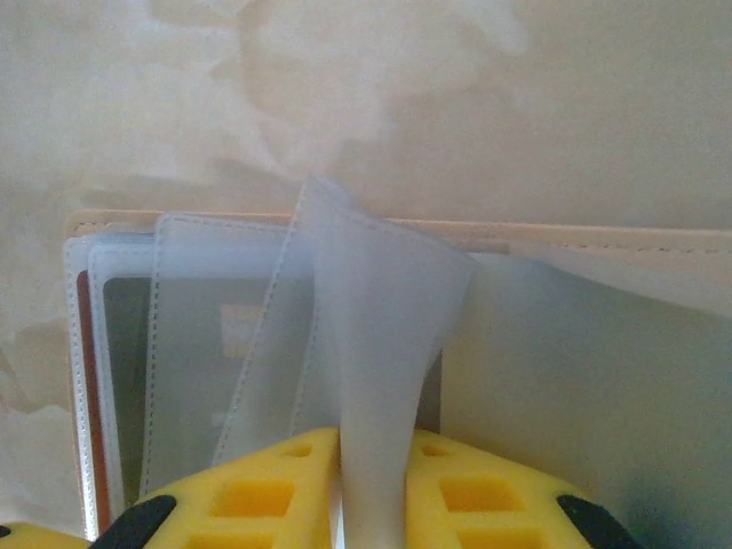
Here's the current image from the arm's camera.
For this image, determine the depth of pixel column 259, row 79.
9.4 cm
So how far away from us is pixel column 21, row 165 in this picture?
11.7 cm
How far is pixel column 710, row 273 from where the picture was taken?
7.3 cm
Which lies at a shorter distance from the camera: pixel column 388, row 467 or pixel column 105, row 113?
pixel column 388, row 467
